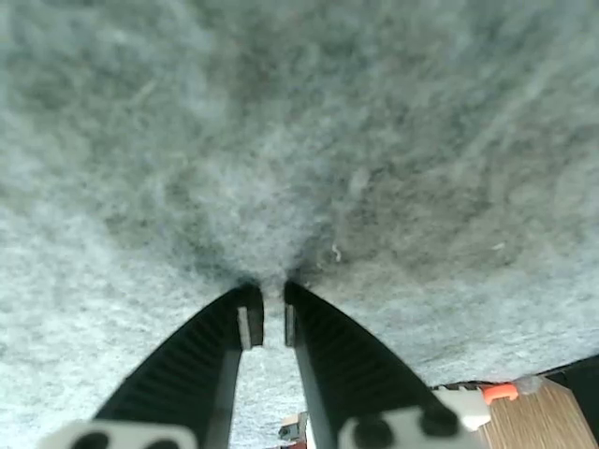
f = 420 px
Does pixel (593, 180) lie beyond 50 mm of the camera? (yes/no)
yes

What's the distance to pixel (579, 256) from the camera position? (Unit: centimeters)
~11.9 cm

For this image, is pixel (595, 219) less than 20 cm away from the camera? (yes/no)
yes

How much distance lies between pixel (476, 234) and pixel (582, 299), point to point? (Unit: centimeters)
~9.1 cm

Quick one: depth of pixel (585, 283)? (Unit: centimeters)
~14.1 cm

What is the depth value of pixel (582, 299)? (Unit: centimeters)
~15.8 cm

